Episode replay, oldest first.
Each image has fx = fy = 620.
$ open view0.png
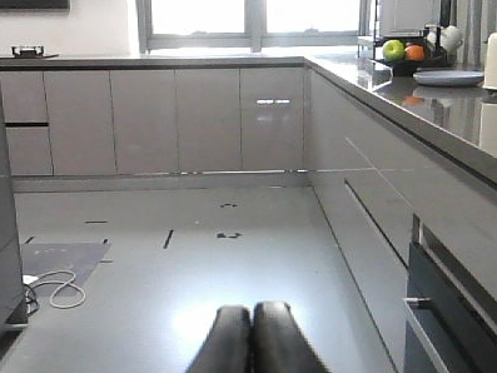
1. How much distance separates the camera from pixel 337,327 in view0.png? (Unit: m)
2.12m
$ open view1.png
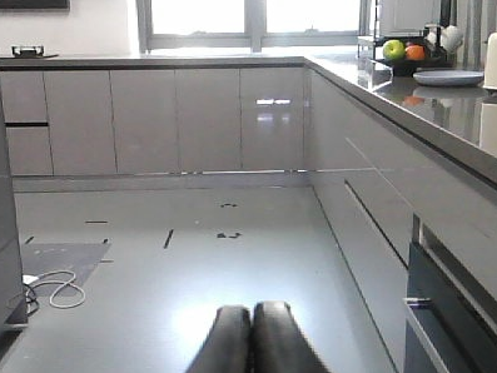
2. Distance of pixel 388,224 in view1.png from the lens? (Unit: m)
1.76m
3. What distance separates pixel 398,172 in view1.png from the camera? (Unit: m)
1.60m
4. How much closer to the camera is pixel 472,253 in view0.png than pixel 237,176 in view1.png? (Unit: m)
2.92m
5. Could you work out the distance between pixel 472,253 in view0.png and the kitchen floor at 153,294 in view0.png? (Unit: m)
1.59m
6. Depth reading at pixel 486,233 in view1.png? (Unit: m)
1.01m
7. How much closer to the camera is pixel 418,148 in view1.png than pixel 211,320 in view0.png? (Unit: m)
0.83m
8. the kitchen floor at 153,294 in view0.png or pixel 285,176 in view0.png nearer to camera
the kitchen floor at 153,294 in view0.png
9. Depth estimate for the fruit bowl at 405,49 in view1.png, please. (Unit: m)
2.22m
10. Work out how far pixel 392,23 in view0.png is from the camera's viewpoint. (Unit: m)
3.02m
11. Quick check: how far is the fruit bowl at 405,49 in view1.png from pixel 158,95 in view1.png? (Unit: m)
1.99m
